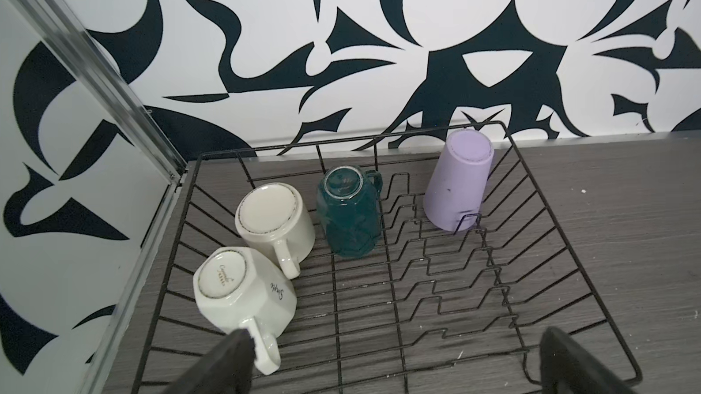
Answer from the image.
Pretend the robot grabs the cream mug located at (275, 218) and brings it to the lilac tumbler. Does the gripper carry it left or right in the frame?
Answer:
right
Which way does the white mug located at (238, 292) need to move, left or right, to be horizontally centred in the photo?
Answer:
right
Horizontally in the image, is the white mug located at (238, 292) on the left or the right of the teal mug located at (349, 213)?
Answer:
left
